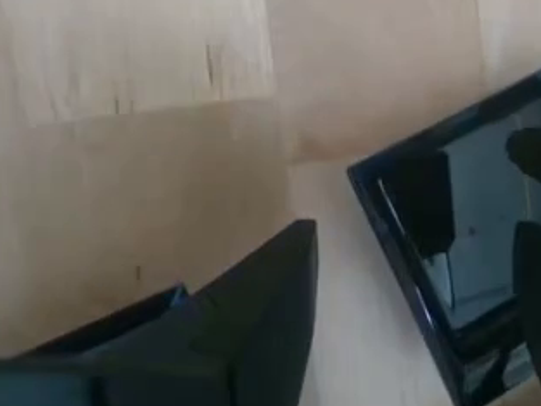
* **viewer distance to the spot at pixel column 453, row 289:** 11.1 centimetres.
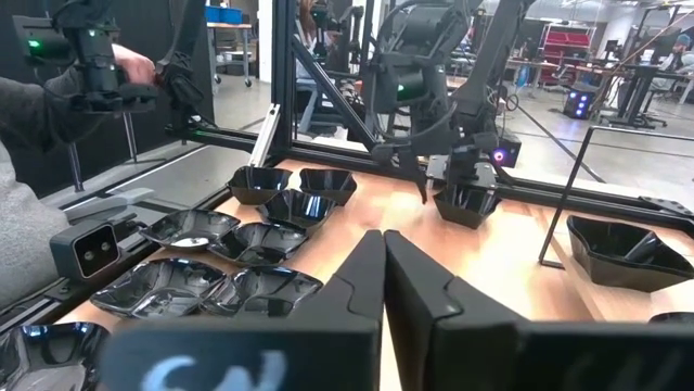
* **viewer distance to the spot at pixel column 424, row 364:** 6.9 centimetres.
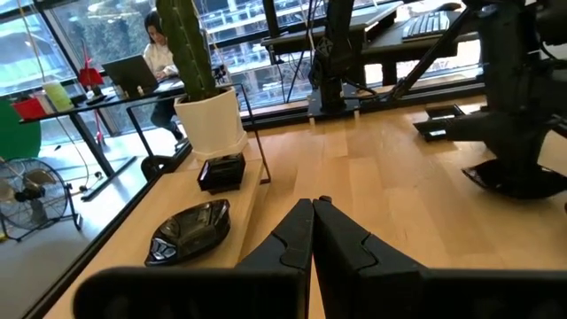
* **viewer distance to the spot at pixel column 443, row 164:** 46.2 centimetres.
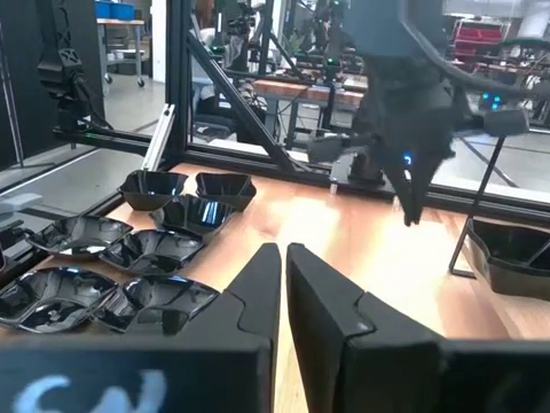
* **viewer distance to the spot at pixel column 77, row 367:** 3.4 centimetres.
